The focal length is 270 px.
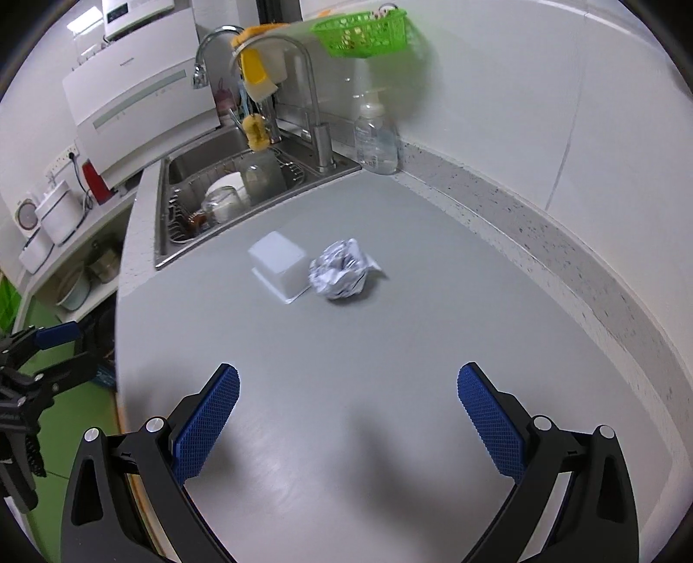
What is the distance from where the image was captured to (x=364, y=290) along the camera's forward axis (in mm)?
280

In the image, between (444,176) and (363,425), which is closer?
(363,425)

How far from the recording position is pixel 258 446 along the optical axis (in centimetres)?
19.0

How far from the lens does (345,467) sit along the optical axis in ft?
0.579

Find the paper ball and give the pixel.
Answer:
(341, 269)

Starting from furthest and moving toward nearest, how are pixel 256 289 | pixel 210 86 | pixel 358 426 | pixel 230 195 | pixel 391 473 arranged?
pixel 210 86, pixel 230 195, pixel 256 289, pixel 358 426, pixel 391 473

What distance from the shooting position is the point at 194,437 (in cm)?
6.5

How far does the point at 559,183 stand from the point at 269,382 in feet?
1.223

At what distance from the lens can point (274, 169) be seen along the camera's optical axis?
0.438 meters

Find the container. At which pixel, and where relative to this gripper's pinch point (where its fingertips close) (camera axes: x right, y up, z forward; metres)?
(280, 263), offset (-0.072, 0.067, 0.136)

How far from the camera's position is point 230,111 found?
807 millimetres

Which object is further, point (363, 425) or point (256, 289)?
point (256, 289)

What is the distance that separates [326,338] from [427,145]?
0.330 metres

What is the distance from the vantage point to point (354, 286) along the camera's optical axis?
0.257 meters

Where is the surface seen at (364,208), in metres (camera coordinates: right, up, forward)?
(0.022, 0.123, 0.370)

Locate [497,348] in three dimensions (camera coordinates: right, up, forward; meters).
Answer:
(0.142, -0.053, 0.223)

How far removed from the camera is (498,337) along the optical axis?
0.755ft

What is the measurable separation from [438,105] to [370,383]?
0.368 metres

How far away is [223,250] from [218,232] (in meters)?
0.049
